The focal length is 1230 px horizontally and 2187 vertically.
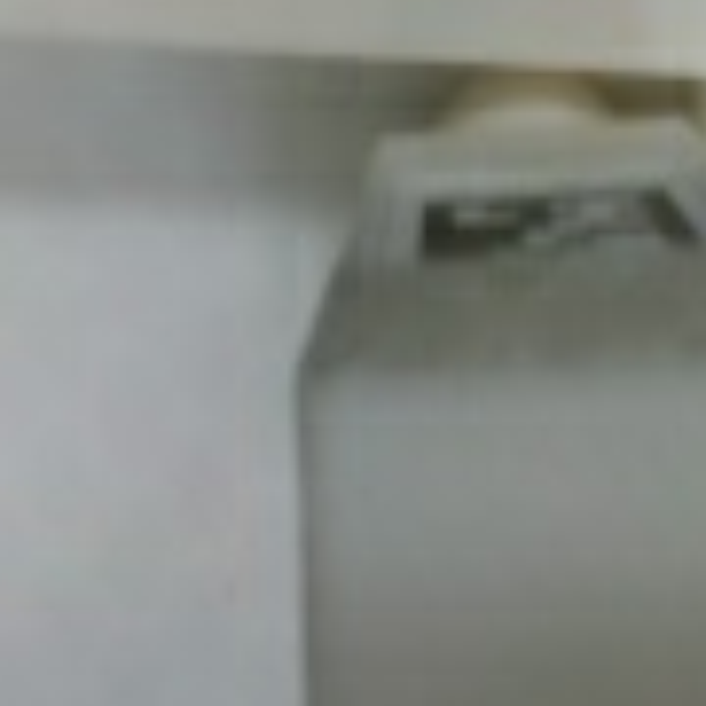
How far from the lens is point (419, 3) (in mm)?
121

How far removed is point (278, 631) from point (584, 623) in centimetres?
9.9

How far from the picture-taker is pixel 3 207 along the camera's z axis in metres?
0.154

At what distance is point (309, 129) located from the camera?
0.149 metres

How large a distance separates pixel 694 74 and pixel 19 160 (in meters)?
0.081

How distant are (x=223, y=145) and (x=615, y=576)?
0.311 feet

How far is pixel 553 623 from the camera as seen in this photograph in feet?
0.207

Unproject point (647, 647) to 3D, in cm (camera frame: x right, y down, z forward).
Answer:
(1.5, 0.9, 6.3)

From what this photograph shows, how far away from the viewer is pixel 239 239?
152mm

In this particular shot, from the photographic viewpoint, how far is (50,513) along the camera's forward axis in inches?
6.28

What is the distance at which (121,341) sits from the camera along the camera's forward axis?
155mm

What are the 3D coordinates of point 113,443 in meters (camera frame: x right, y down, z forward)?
(-0.029, 0.006, 0.157)

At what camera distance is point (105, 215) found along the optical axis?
15.3cm

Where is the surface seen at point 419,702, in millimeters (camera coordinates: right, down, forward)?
(3, 10, 64)

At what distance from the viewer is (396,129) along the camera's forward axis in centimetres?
14.7

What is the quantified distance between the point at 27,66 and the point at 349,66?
0.125 feet

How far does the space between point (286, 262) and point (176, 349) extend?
1.5 centimetres
